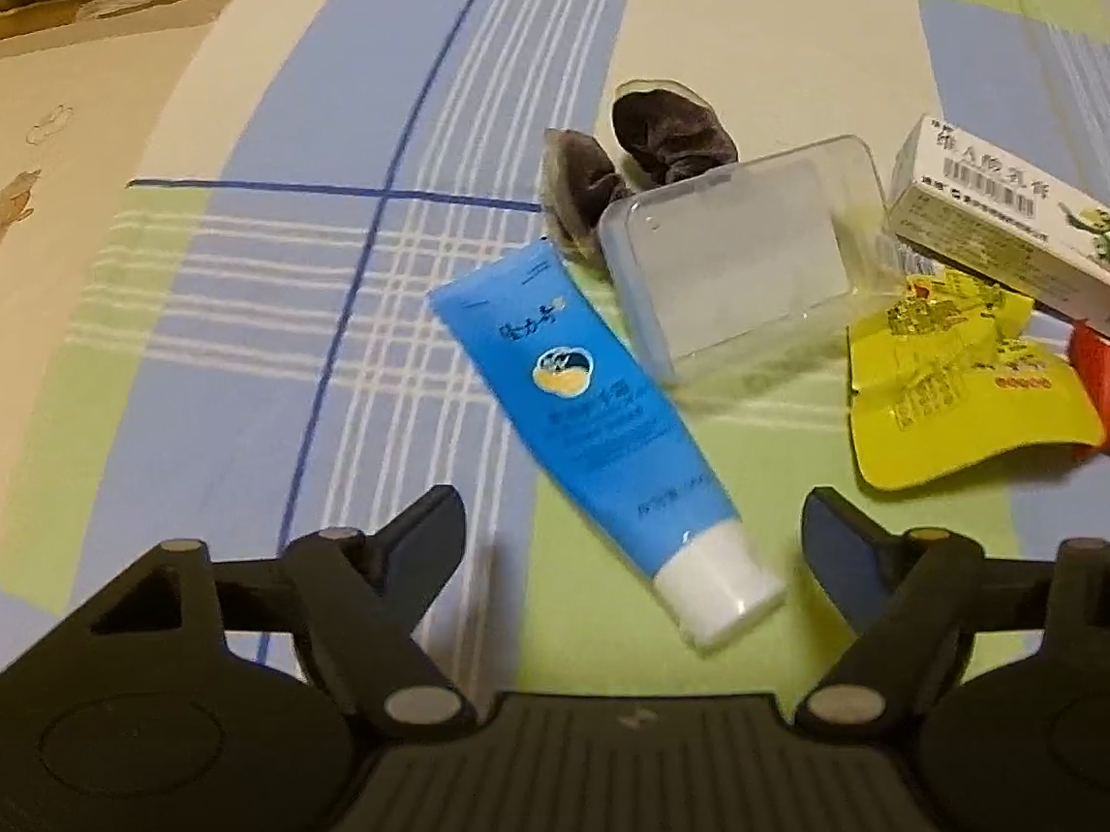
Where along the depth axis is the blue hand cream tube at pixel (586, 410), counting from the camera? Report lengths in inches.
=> 8.0
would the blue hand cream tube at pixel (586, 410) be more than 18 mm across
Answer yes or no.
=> yes
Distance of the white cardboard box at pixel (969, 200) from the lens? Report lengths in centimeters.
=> 22.3
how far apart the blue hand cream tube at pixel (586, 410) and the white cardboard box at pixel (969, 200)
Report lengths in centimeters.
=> 14.4
